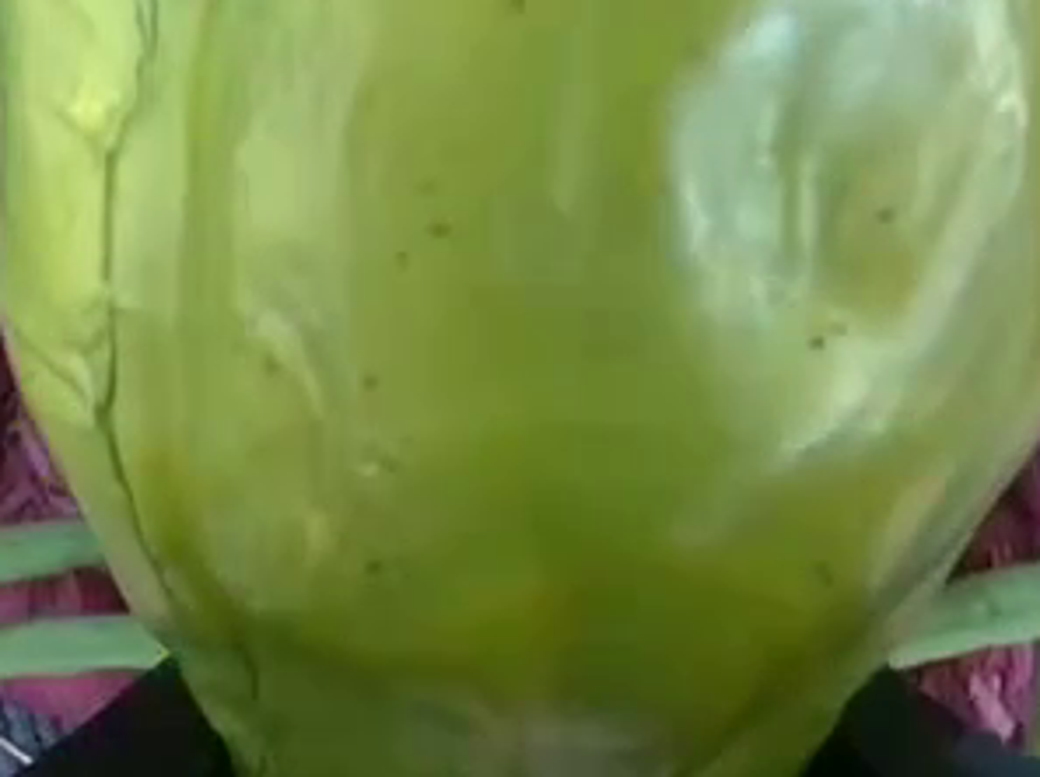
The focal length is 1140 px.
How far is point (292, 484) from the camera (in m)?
0.07
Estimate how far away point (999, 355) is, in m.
0.06
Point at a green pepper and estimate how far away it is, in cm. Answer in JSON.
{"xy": [569, 330], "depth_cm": 5.9}
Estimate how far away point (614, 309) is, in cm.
5.9
